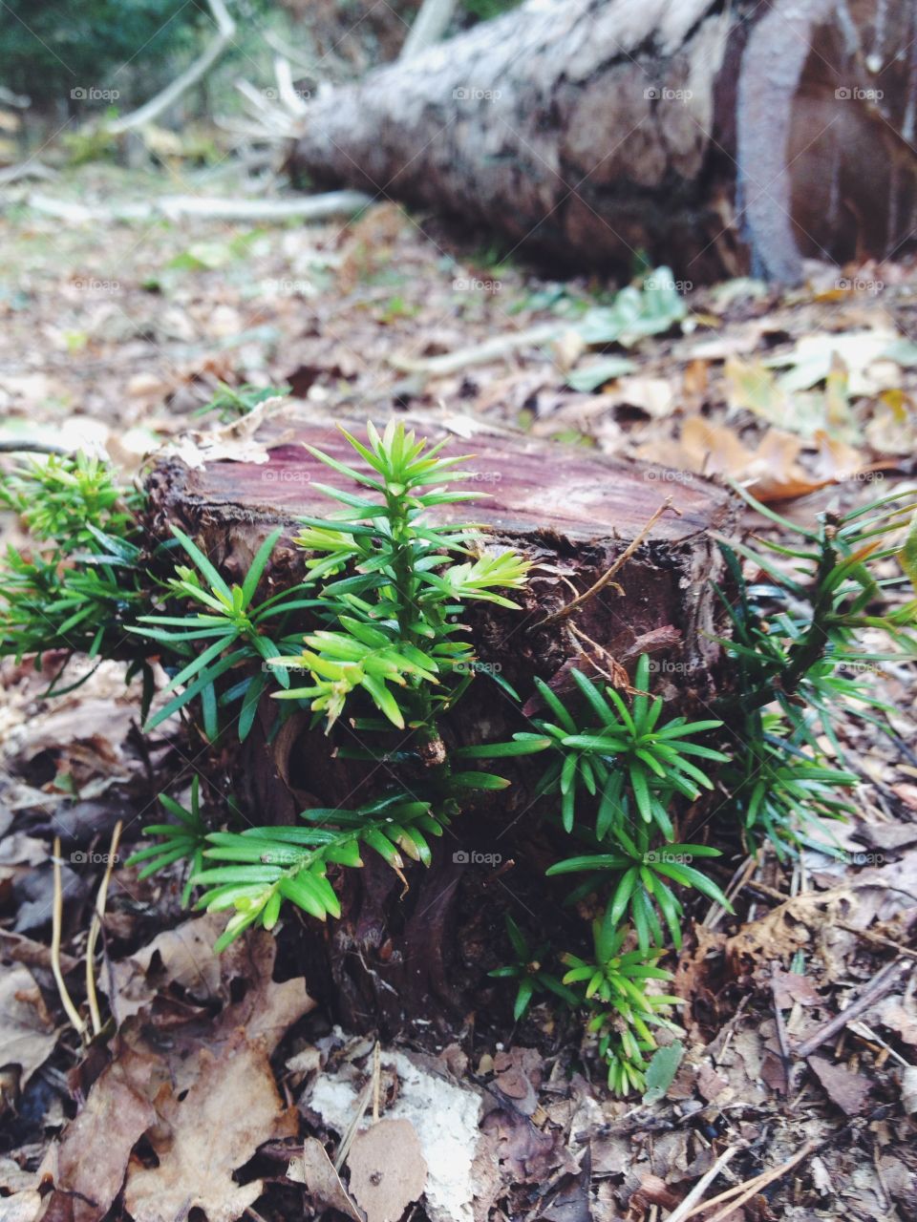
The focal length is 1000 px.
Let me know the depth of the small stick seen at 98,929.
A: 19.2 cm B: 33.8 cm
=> B
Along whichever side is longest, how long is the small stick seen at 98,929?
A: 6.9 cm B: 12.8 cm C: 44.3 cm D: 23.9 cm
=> A
